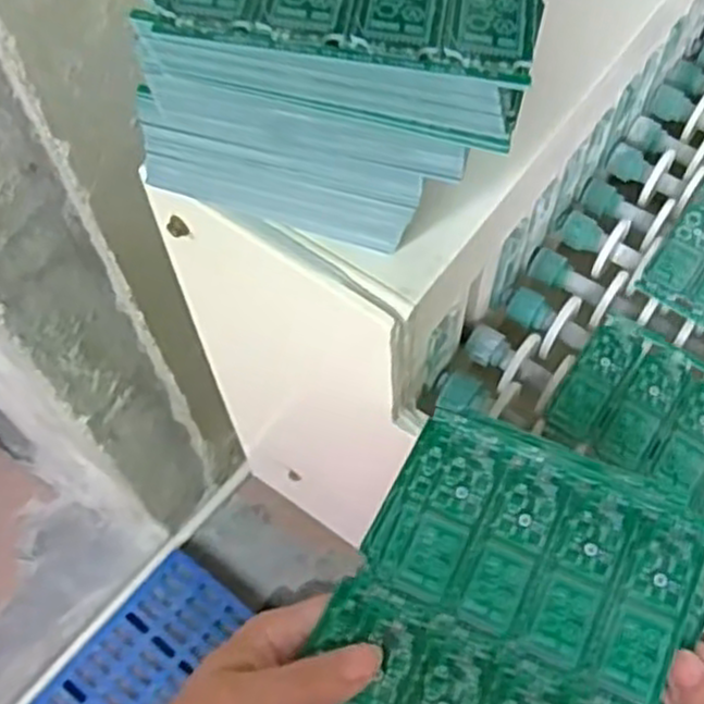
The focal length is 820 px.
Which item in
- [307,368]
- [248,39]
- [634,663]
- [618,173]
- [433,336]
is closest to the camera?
[248,39]

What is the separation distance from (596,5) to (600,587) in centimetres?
33.8

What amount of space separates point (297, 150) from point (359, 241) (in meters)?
0.06

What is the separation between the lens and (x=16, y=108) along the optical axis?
2.170 feet

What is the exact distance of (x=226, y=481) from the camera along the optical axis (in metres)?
1.49

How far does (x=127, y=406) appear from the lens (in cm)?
106.1

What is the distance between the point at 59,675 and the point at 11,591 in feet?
0.67

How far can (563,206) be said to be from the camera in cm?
50.5

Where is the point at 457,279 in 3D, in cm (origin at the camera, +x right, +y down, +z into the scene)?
(5.3, -3.6, 39.8)

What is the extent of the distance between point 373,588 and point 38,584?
1.24 meters

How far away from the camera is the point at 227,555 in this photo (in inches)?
56.47

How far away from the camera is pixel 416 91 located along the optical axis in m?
0.26

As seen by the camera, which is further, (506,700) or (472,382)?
(472,382)

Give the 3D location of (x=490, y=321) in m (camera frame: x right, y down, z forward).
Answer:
(0.085, -0.019, 0.492)

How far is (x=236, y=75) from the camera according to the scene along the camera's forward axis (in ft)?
0.92

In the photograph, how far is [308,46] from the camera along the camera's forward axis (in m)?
0.26

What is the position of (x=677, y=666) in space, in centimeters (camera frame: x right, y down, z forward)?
(14.9, 14.3, 36.2)

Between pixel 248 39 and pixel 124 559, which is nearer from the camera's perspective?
pixel 248 39

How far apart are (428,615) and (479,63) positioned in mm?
221

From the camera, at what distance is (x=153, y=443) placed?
3.884ft

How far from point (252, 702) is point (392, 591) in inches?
2.73

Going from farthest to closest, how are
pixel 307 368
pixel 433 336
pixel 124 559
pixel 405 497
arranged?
pixel 124 559
pixel 307 368
pixel 433 336
pixel 405 497

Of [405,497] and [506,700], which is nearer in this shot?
[506,700]
